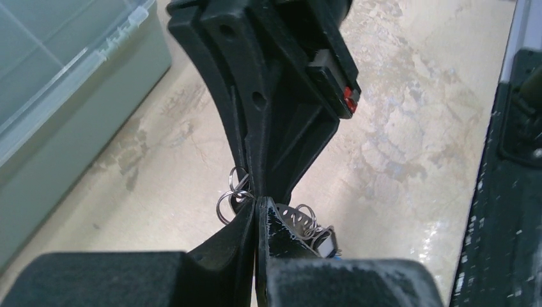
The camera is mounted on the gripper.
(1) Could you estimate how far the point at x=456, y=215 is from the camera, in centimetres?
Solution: 29.8
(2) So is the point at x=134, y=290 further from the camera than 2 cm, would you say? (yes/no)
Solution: yes
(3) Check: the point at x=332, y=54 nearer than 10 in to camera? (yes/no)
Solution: yes
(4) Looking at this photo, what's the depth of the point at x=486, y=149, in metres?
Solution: 0.331
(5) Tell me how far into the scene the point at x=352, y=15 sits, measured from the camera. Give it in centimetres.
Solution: 47.7
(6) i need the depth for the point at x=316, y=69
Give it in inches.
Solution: 5.3
